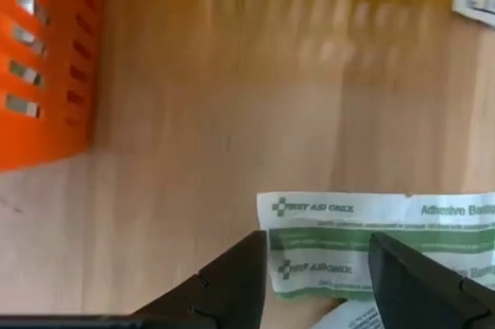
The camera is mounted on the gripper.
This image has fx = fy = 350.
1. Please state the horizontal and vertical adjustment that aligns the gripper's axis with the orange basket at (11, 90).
left: 2.6 inches, up: 2.0 inches
